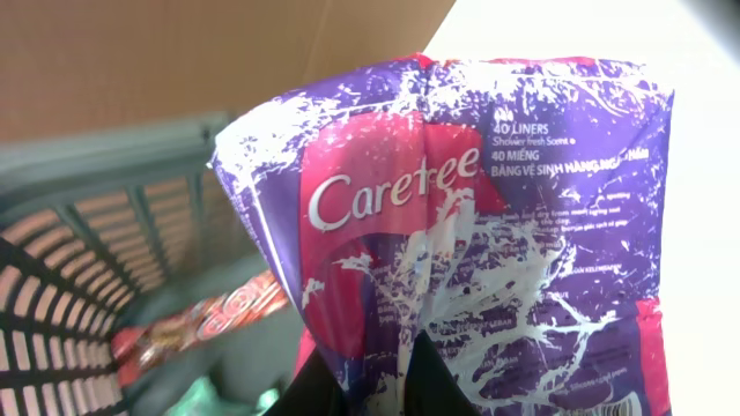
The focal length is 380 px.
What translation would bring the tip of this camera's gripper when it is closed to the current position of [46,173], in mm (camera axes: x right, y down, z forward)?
(-171, -52, 100)

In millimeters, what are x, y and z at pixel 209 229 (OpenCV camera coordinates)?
(-147, 19, 338)

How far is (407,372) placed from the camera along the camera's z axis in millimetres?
67

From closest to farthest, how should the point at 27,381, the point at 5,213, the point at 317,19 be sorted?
the point at 5,213 → the point at 27,381 → the point at 317,19

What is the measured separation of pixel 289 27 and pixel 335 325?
0.429 metres

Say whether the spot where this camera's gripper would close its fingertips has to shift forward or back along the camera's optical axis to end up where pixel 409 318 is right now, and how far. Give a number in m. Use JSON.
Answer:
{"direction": "back", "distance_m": 0.027}

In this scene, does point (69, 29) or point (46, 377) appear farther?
point (69, 29)

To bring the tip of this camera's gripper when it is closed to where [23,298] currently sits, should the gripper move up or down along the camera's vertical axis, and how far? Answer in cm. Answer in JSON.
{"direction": "down", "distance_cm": 2.4}

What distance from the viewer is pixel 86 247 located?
265 mm

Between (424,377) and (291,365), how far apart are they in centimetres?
40.3

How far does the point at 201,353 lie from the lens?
0.398 metres

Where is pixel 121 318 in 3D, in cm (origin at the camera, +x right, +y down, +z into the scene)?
(-25.5, 11.2, 37.8)

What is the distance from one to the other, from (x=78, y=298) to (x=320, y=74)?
0.368 meters

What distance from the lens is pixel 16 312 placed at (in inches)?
9.13

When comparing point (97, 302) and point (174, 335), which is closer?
point (97, 302)

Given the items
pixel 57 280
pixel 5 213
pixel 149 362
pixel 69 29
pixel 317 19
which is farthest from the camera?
pixel 317 19

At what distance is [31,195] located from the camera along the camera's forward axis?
0.654 ft

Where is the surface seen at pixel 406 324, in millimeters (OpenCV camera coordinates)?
(6, 21, 68)

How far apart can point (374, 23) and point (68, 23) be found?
0.311 metres

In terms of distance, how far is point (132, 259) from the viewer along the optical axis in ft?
1.041

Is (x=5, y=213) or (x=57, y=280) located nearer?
(x=5, y=213)

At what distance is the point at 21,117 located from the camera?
35.7cm

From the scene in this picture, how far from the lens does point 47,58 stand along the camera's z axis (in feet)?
1.087

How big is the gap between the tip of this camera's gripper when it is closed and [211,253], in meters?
0.334

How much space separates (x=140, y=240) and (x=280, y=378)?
21.8 cm

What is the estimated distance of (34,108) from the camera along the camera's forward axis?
356 millimetres

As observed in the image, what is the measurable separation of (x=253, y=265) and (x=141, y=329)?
130 mm
